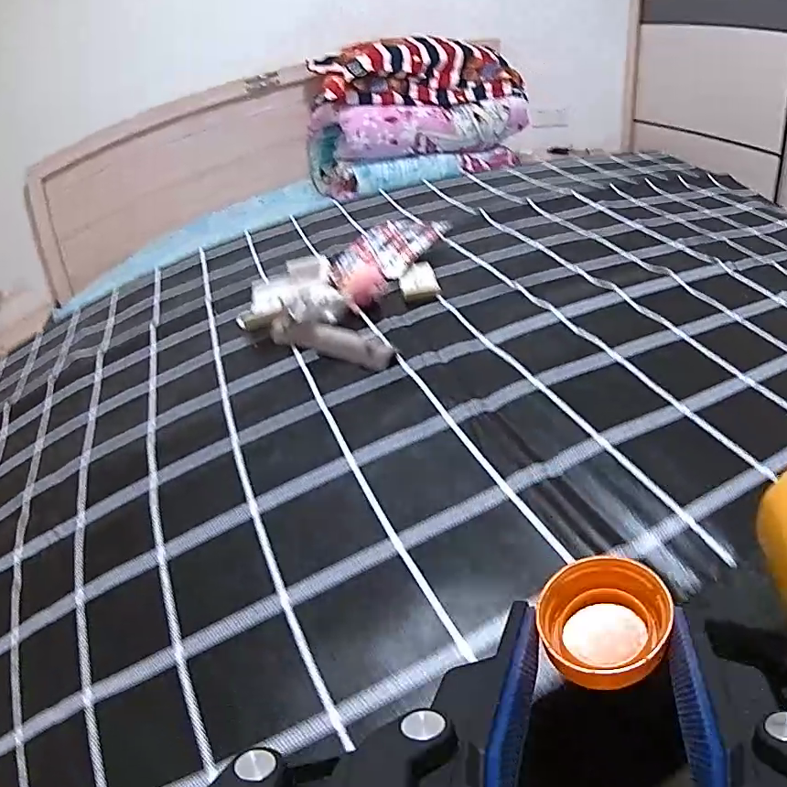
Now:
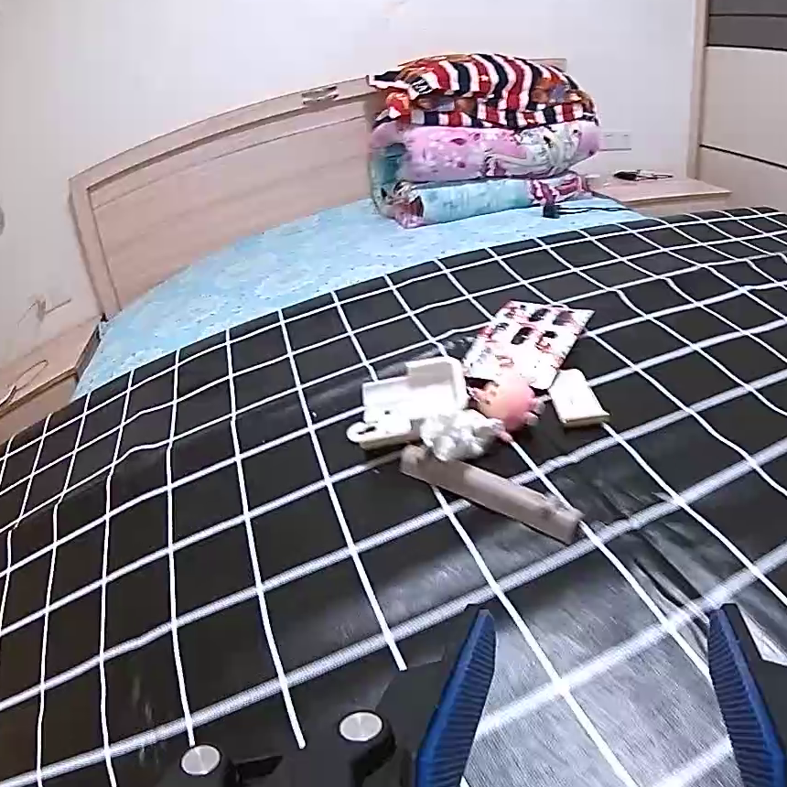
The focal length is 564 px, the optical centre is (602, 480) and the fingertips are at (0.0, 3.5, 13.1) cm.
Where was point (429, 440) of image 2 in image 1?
[289, 307]
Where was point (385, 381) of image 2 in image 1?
[272, 281]
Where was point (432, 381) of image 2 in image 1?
[307, 278]
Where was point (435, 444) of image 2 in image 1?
[292, 309]
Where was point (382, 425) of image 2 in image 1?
[265, 312]
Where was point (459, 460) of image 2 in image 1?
[312, 321]
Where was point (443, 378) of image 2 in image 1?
[315, 275]
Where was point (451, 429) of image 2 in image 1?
[305, 296]
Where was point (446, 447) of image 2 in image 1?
[300, 309]
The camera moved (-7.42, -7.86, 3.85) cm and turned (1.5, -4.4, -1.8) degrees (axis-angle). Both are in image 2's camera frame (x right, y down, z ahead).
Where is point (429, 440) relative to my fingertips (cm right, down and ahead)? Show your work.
In image 1: (289, 307)
Lens distortion: too large to triangulate
Depth ≈ 25.2 cm
Right of the camera ≈ -8.0 cm
Down from the camera ≈ -1.9 cm
Offset = (right, down, depth) - fingertips = (-8.0, -1.9, 25.2) - (0.0, 3.5, 13.1) = (-8.0, -5.4, 12.1) cm
Between the fingers? no
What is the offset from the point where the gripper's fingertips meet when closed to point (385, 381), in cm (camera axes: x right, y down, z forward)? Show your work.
In image 1: (272, 281)
Lens distortion: too large to triangulate
Depth ≈ 30.3 cm
Right of the camera ≈ -12.4 cm
Down from the camera ≈ -5.7 cm
Offset = (right, down, depth) - fingertips = (-12.4, -5.7, 30.3) - (0.0, 3.5, 13.1) = (-12.4, -9.2, 17.2) cm
Between the fingers? no
